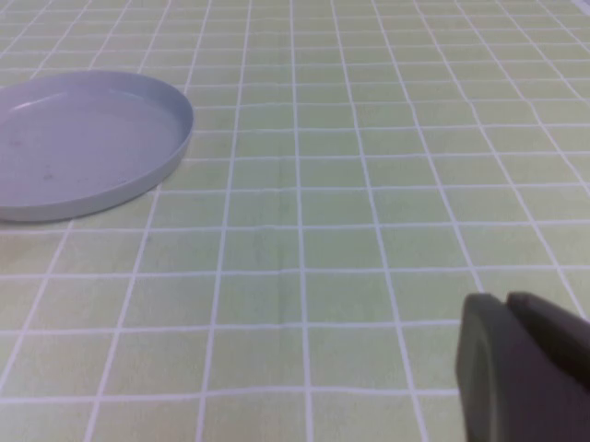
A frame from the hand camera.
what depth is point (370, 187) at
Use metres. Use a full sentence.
The camera sees point (370, 187) at a depth of 0.414 meters.
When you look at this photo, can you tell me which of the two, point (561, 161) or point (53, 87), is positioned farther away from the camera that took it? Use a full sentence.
Of point (561, 161) and point (53, 87), the more remote from the camera is point (53, 87).
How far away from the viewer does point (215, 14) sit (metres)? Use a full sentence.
The distance from the camera to point (215, 14) is 0.686 meters.
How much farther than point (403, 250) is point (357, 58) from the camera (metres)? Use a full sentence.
Depth-wise, point (357, 58) exceeds point (403, 250) by 0.230 meters.
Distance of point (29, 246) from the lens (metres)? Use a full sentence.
Point (29, 246) is at a depth of 0.365 meters.
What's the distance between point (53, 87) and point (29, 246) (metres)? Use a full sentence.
The direct distance between point (53, 87) and point (29, 246) works out to 0.214 meters.
